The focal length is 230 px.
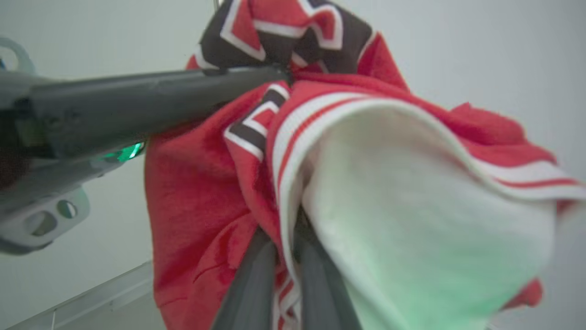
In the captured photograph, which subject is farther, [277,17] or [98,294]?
[98,294]

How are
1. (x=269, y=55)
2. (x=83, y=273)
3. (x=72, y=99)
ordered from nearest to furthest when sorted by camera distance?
(x=72, y=99) → (x=269, y=55) → (x=83, y=273)

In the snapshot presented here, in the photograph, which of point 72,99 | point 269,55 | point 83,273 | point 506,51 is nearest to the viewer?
point 72,99

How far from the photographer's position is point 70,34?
0.412m

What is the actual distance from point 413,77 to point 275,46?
0.456 metres

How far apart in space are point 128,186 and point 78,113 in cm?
55.5

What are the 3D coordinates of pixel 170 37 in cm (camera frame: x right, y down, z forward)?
(-26.9, -28.4, 48.8)

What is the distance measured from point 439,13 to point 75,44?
0.694 m

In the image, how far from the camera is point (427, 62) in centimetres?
41.9

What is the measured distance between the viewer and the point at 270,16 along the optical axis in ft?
0.263

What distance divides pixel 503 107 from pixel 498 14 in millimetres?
146

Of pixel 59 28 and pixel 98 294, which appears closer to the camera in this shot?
pixel 59 28

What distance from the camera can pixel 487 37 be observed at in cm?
34.5

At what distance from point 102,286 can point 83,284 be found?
0.040m

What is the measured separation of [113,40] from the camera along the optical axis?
44.6 centimetres

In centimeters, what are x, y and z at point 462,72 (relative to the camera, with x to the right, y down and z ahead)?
(30.4, -16.4, 38.6)

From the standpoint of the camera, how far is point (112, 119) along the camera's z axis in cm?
7.1

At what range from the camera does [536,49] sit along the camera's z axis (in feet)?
1.012

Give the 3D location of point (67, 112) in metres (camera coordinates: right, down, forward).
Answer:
(-0.069, -0.016, 0.065)

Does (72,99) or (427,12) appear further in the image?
(427,12)

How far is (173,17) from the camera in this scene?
480mm

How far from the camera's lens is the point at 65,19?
0.402 metres

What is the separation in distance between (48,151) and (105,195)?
0.562 m
